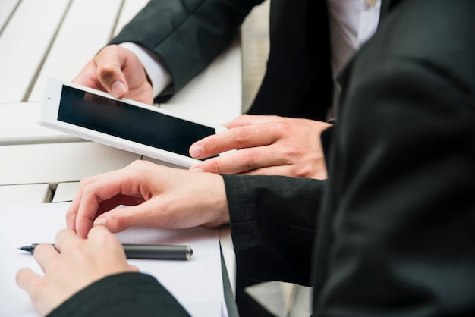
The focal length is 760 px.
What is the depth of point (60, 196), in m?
0.712
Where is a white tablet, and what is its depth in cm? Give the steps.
Pixel: (122, 123)
Endpoints: (43, 102), (225, 129)
Size in pixels = sqrt((225 - 43)^2 + (129 - 102)^2) = 184 px
Real size: about 17.6 cm
Depth = focal length * real size / size in pixels = 760 * 17.6 / 184 = 72.7 cm
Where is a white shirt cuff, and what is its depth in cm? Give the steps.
Pixel: (151, 67)
Endpoints: (129, 42), (165, 87)
Size in pixels = sqrt((165 - 129)^2 + (87 - 42)^2) = 58 px
Real size: about 6.6 cm
Depth = focal length * real size / size in pixels = 760 * 6.6 / 58 = 86.5 cm
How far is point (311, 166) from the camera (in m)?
0.742
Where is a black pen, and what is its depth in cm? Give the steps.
Pixel: (144, 251)
Endpoints: (18, 248), (191, 252)
Size in pixels = sqrt((191 - 18)^2 + (252 - 248)^2) = 173 px
Real size: about 14.4 cm
Depth = focal length * real size / size in pixels = 760 * 14.4 / 173 = 63.3 cm
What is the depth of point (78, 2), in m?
1.027
